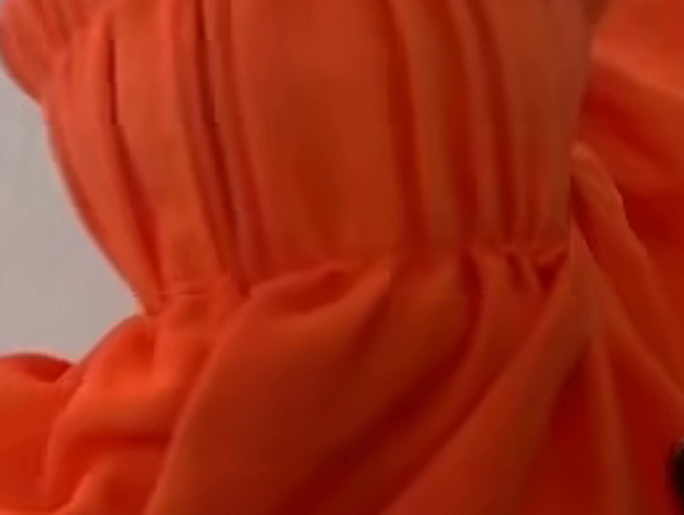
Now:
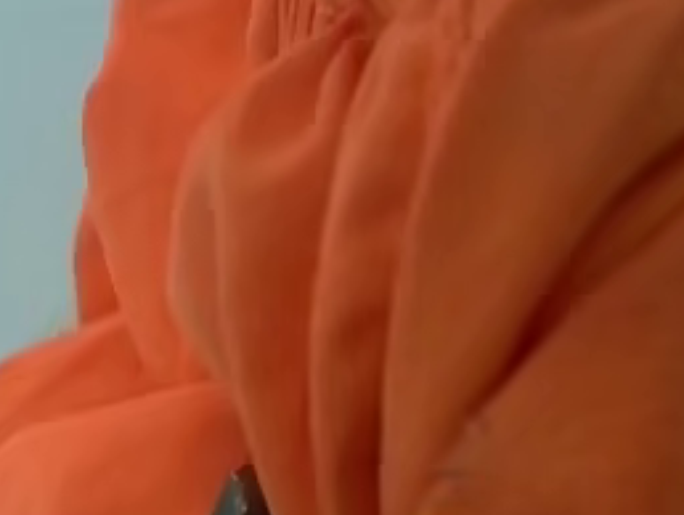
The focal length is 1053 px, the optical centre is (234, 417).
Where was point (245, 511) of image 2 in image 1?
on the gripper
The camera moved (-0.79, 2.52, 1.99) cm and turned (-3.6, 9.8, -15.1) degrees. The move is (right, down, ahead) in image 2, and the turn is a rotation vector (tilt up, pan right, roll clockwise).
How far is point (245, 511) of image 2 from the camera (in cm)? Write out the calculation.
In image 1: it moves with the camera, so can't triangulate
Depth ≈ 7.5 cm
